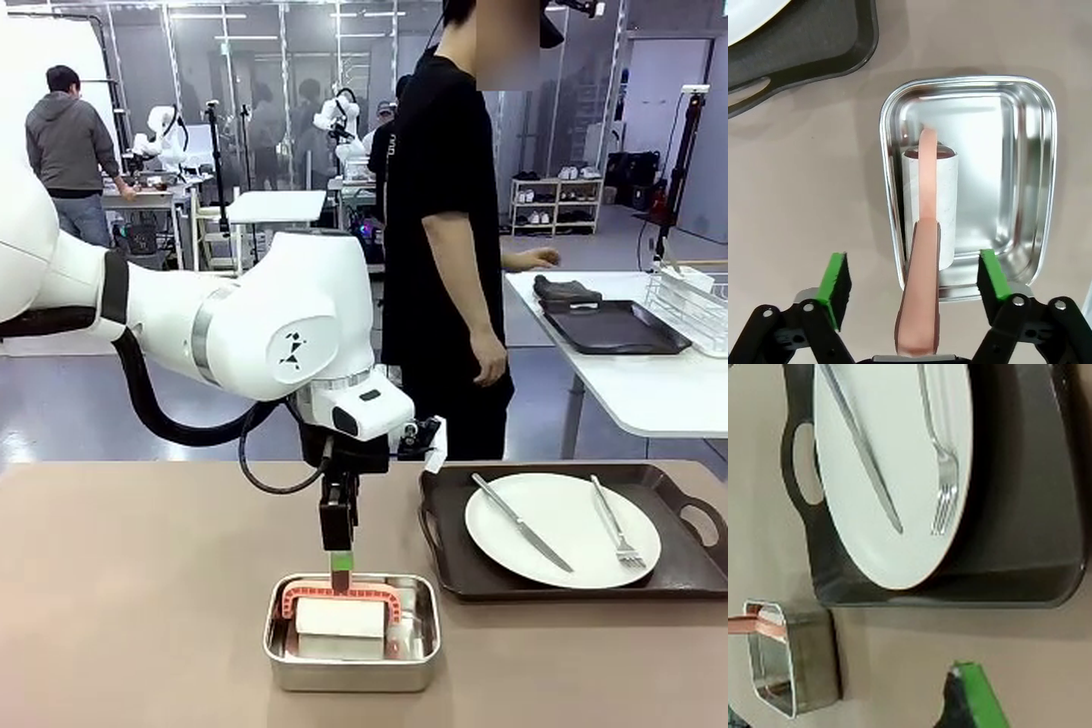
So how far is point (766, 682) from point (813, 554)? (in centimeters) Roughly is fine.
Around 24 centimetres.
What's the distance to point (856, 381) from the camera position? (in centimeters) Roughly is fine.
It's 54 centimetres away.
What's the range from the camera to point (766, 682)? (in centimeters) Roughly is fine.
It's roughly 81 centimetres from the lens.
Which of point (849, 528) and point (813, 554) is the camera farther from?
The more distant is point (813, 554).
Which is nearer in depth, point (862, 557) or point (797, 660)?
Point (862, 557) is the nearer one.
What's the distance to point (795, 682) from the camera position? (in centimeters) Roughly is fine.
Approximately 65 centimetres.
